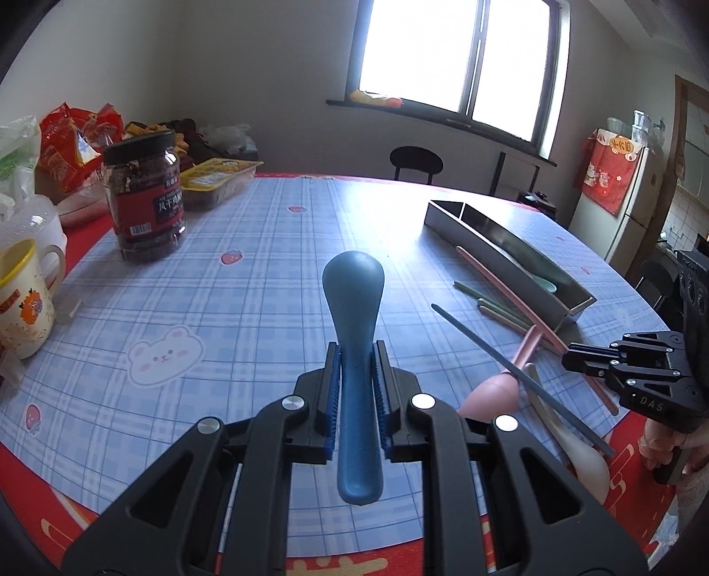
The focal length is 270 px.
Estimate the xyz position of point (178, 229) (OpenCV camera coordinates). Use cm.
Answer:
(-20.9, -6.5, 27.3)

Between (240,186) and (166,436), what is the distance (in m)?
0.428

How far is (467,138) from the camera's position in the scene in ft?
4.144

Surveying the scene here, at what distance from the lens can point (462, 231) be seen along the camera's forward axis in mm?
346

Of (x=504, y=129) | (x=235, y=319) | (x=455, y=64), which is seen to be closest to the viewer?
(x=235, y=319)

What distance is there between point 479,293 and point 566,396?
148 millimetres

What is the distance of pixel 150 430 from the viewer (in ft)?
0.380

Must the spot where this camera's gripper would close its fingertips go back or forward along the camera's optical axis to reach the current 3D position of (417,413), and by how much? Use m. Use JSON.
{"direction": "back", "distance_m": 0.057}

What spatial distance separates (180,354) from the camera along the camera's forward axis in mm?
168

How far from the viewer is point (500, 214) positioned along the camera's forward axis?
0.574 m

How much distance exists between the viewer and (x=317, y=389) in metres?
0.088

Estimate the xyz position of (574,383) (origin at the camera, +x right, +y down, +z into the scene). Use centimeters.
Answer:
(21.1, 9.5, 18.5)

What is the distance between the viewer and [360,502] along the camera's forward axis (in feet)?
0.221

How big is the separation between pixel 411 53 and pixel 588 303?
1493 millimetres

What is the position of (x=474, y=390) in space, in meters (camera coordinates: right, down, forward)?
(0.083, 0.073, 0.166)

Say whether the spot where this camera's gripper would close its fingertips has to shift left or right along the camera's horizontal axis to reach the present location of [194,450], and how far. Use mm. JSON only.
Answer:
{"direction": "left", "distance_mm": 42}

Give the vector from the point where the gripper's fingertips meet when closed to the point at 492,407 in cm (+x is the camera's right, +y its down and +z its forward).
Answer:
(8.9, 4.4, 1.6)

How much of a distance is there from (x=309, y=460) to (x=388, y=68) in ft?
5.153

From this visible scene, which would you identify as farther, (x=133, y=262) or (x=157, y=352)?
(x=133, y=262)

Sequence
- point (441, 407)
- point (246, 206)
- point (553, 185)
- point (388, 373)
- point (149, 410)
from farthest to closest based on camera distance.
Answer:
point (553, 185) → point (246, 206) → point (149, 410) → point (388, 373) → point (441, 407)

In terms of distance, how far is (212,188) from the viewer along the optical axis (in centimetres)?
33.4

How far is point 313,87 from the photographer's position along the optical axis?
100.5cm

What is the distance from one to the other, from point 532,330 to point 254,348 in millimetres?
249

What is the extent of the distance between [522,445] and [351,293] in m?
0.106

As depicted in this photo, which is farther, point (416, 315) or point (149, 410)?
point (416, 315)

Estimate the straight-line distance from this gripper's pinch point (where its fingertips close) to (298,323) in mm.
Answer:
97
